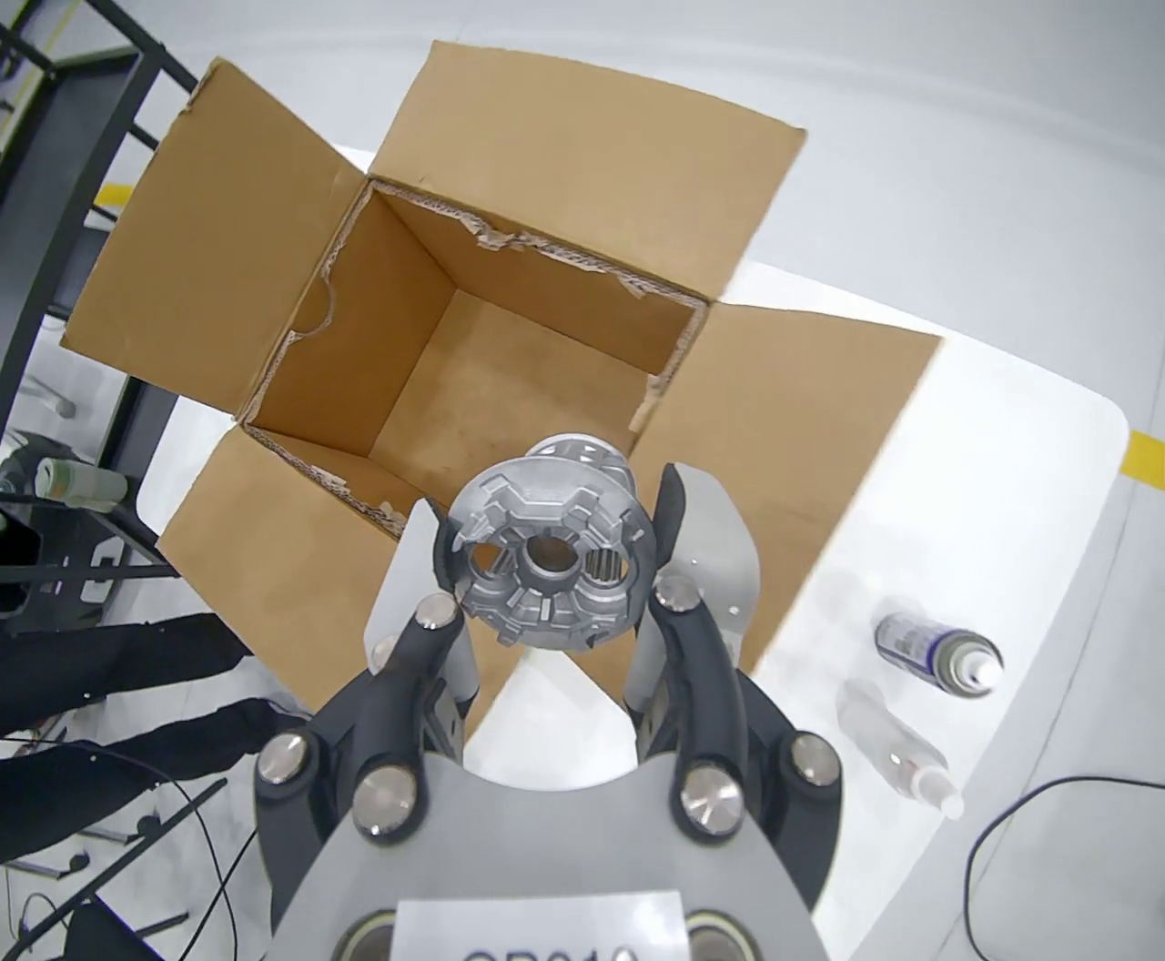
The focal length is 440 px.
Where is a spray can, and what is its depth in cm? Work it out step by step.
Pixel: (936, 651)
Edges: (924, 680), (951, 626)
Apparent size = sqrt((951 - 924)^2 + (680 - 626)^2) = 60 px
Real size: about 4.1 cm
Distance = focal length * real size / apparent size = 440 * 4.1 / 60 = 30.1 cm
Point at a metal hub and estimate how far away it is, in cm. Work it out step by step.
Pixel: (551, 564)
Edges: (516, 458), (588, 648)
Apparent size = sqrt((588 - 516)^2 + (648 - 458)^2) = 203 px
Real size: about 5.4 cm
Distance = focal length * real size / apparent size = 440 * 5.4 / 203 = 11.7 cm
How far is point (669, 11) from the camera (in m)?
1.189
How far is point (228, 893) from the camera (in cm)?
115.3
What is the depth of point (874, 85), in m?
1.006
